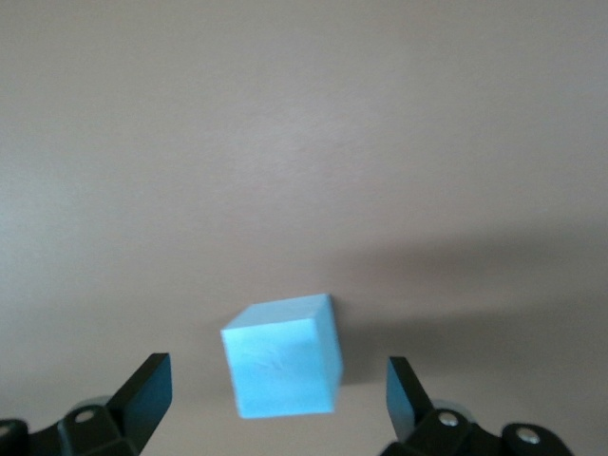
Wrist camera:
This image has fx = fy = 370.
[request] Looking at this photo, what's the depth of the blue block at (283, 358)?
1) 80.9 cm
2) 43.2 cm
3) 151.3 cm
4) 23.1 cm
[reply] 4) 23.1 cm
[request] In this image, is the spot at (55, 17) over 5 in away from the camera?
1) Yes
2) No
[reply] 1) Yes
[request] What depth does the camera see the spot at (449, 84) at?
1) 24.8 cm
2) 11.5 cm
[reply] 1) 24.8 cm
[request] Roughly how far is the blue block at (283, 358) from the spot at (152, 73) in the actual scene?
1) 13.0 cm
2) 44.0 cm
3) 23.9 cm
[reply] 3) 23.9 cm
